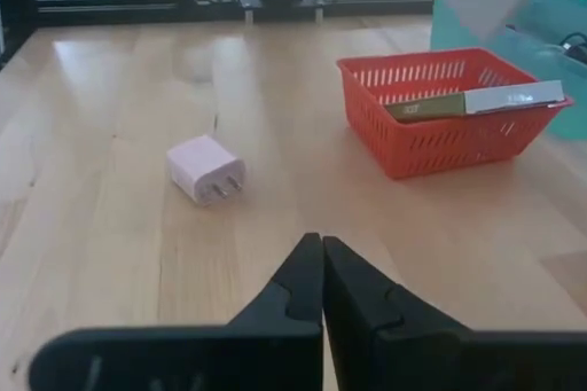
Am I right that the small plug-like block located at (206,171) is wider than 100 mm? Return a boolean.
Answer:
false
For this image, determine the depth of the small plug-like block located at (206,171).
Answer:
246 mm
